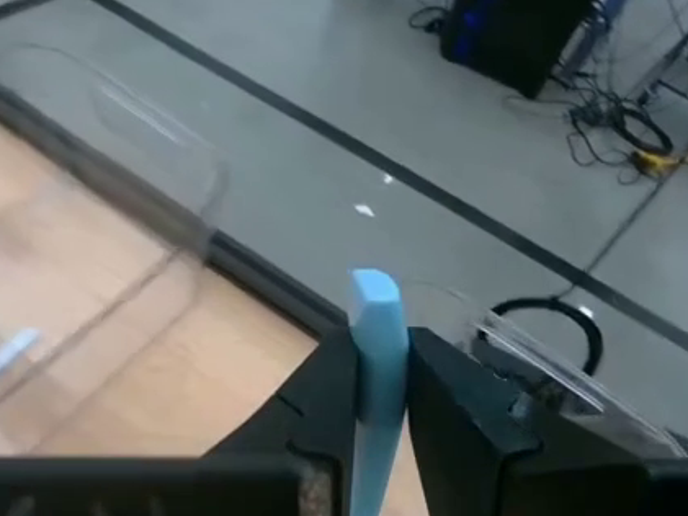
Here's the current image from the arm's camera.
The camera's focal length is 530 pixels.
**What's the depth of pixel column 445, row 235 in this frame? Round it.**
~5 feet.

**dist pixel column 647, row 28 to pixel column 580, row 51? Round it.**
~2 feet.

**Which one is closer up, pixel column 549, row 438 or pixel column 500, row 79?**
Pixel column 549, row 438.

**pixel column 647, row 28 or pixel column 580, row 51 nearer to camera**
Pixel column 580, row 51.

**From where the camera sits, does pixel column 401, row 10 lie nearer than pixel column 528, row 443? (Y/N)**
N.

